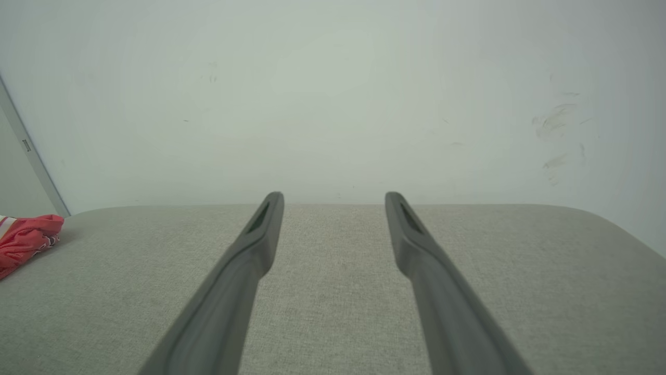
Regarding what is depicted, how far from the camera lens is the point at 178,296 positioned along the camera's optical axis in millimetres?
290

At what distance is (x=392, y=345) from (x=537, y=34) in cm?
59.6

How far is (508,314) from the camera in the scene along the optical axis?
0.24 m

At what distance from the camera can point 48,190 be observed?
82.2cm

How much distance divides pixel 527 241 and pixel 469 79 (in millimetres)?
342

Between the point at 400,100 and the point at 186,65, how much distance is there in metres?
0.51

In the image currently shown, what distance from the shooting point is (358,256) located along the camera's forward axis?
1.074 ft

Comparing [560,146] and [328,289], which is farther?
[560,146]

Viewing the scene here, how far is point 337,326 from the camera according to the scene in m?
0.24

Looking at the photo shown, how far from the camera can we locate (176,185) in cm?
73.9

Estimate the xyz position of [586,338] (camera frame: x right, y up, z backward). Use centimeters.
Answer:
(22.5, -13.6, -20.7)

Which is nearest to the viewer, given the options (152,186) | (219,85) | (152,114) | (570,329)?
(570,329)

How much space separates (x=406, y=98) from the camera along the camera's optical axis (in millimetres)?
547

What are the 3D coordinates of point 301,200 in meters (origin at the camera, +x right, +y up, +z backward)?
(-0.082, -0.043, -0.685)

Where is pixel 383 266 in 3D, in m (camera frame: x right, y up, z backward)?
(0.062, -0.099, -0.306)

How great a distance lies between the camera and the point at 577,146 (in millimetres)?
519

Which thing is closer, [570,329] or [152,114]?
[570,329]

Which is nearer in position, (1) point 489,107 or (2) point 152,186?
(1) point 489,107

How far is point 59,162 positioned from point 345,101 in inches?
37.74

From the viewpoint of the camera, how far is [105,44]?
61.2 centimetres

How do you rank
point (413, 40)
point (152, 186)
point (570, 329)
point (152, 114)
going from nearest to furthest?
1. point (570, 329)
2. point (413, 40)
3. point (152, 114)
4. point (152, 186)

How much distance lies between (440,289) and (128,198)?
0.99 meters

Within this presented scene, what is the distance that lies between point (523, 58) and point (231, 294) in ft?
2.10
